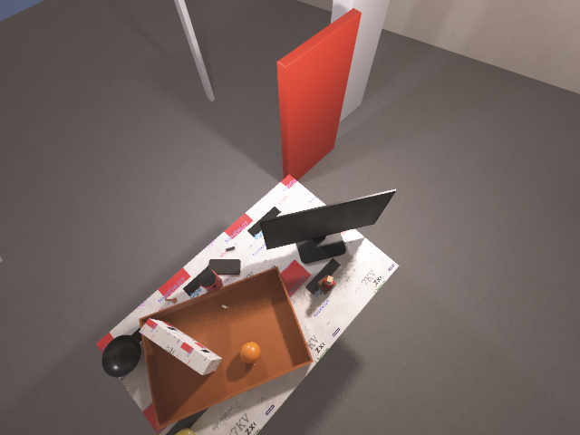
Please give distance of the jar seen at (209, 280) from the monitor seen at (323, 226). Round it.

Approximately 0.5m.

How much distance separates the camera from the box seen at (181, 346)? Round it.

Approximately 1.0m.

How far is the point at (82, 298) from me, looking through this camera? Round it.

Approximately 2.1m.

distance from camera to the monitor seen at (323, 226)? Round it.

Approximately 1.2m.

